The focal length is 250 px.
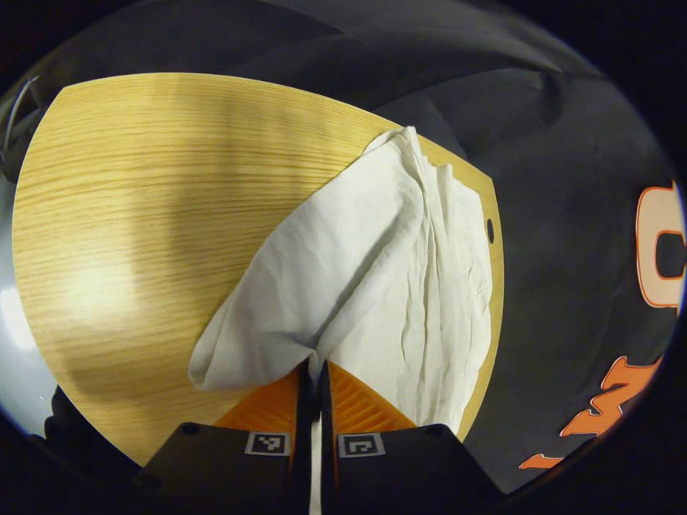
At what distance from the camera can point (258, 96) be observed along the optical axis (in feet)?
0.442

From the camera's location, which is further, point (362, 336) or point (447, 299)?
point (447, 299)

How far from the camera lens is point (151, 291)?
0.314 feet

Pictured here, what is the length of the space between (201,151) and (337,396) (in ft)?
0.543

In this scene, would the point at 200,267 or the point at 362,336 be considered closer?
the point at 200,267

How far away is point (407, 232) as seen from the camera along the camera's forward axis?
0.661 feet

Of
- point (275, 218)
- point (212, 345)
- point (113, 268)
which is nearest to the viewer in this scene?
point (113, 268)

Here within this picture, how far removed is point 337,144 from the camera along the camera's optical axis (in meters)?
0.180

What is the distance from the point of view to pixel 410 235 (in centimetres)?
20.3

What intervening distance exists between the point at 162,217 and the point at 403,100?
60.1 cm

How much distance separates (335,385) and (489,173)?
0.676 meters

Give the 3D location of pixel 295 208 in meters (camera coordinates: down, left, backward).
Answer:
(-0.036, 0.030, -0.154)

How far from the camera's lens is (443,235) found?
262mm

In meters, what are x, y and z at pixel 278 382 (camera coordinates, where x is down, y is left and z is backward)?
(0.074, 0.032, -0.110)

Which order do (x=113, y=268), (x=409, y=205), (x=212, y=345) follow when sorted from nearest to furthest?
(x=113, y=268), (x=212, y=345), (x=409, y=205)

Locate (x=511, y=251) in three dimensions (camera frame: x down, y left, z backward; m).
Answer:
(-0.021, -0.452, -0.550)

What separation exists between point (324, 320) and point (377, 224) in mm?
93

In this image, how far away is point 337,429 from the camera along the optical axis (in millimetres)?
73

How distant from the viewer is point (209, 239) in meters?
0.118

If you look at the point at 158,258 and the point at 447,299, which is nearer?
the point at 158,258

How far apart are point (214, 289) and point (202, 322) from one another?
0.87 inches

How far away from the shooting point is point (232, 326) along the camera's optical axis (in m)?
0.120

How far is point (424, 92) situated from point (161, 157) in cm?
58.7
